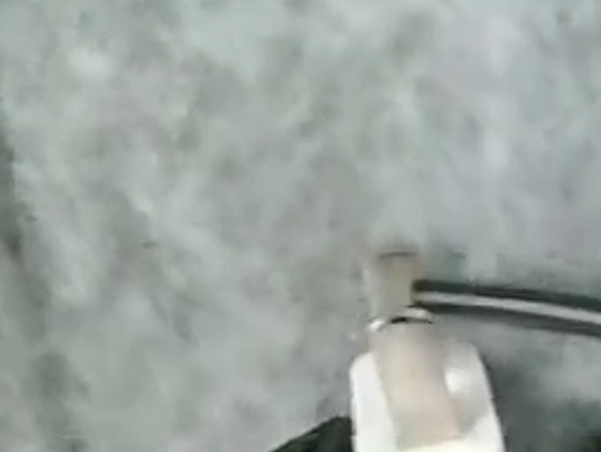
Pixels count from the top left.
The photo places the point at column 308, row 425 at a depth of 131 millimetres.
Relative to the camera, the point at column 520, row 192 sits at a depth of 109 millimetres.
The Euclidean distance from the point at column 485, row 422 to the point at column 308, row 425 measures 31 millimetres.
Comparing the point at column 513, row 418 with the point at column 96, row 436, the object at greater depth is the point at column 96, row 436.
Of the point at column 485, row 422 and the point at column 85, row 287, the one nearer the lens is the point at column 485, row 422.
